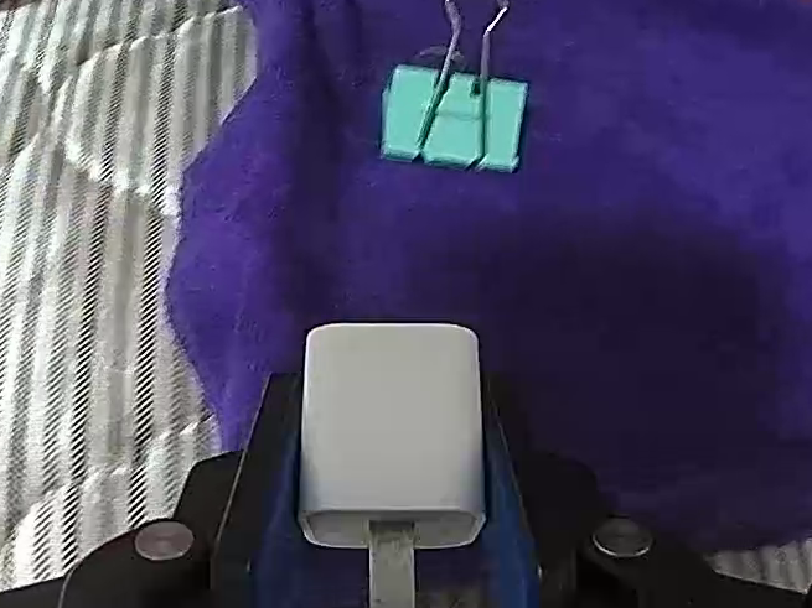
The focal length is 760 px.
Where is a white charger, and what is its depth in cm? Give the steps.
Position in the image: (392, 431)
Endpoints: (299, 478), (484, 478)
Span in the image = 484 - 299 = 185 px
True span ≈ 2.5 cm
Distance = focal length * true span / span in the image = 760 * 2.5 / 185 = 10.3 cm
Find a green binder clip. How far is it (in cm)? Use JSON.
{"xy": [458, 115], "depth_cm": 22.8}
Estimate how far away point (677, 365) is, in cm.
20.3
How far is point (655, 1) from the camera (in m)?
0.28
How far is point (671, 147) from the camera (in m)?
0.26
